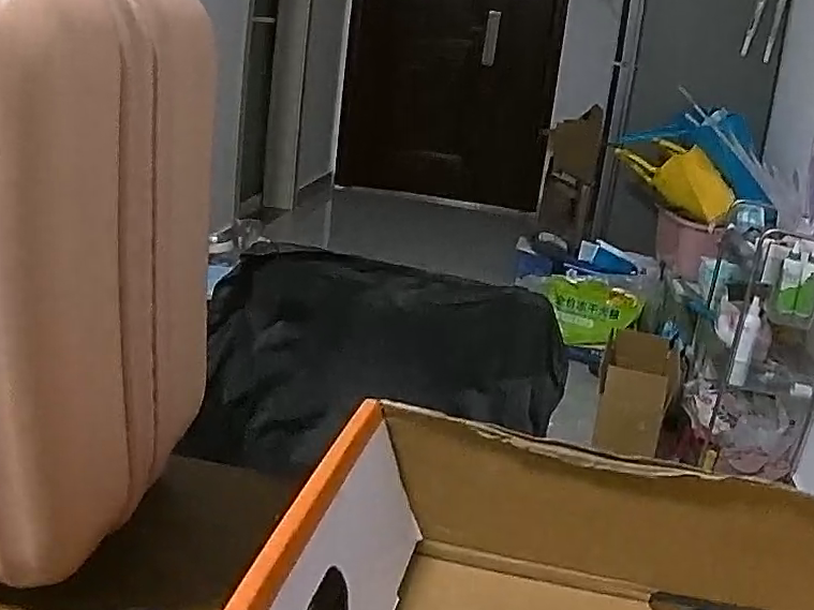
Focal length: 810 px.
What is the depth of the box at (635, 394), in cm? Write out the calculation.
Physical size ≈ 17.1 cm
Endpoints: (600, 387), (668, 401)
Apparent size = √((668 − 600)² + (401 − 387)²) = 69 px
Distance from the camera = focal length × physical size / apparent size = 810 × 17.1 / 69 = 200.7 cm
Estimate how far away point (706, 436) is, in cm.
187.4
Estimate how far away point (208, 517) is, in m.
0.36
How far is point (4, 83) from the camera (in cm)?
18.8
